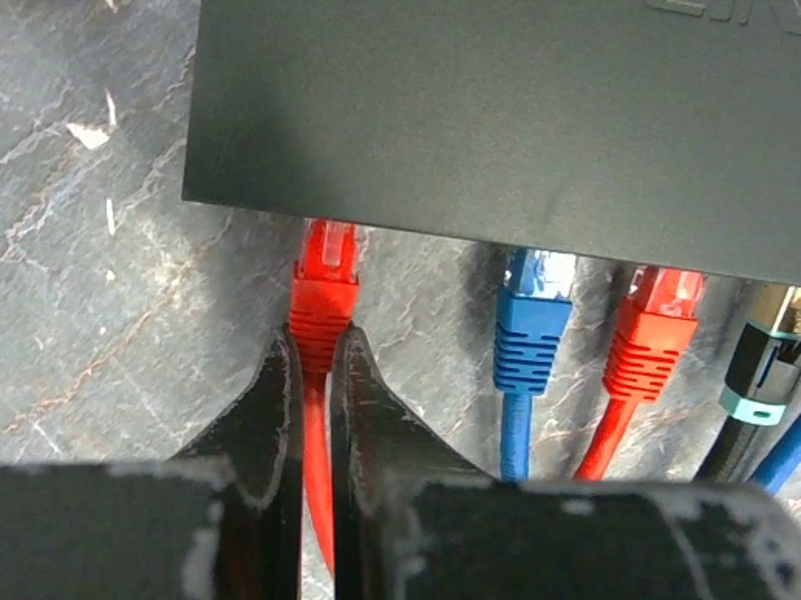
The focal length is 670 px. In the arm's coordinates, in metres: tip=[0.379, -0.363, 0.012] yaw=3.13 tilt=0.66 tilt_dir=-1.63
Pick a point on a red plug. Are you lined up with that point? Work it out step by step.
Red plug: at (327, 280)
Going straight down, the gripper lands at: (321, 338)
Offset right in the picture ~ 0.001 m
Offset up in the picture ~ 0.018 m
Picture right, in the arm's axes = (cos(yaw), sin(yaw)) = (cos(3.13), sin(3.13)) = (-1.000, 0.012)
Picture up, in the arm's axes = (-sin(yaw), cos(yaw)) = (-0.012, -1.000)
Move = offset right * picture right + offset up * picture up = 0.001 * (-1.000, 0.012) + 0.018 * (-0.012, -1.000) = (-0.001, -0.018) m
Goal = tip + move = (0.379, -0.363) + (-0.001, -0.018) = (0.378, -0.381) m
Distance to move = sqrt((-0.001)**2 + (-0.018)**2) = 0.018 m
Lined up (within 0.02 m)? 0.018 < 0.02, so yes
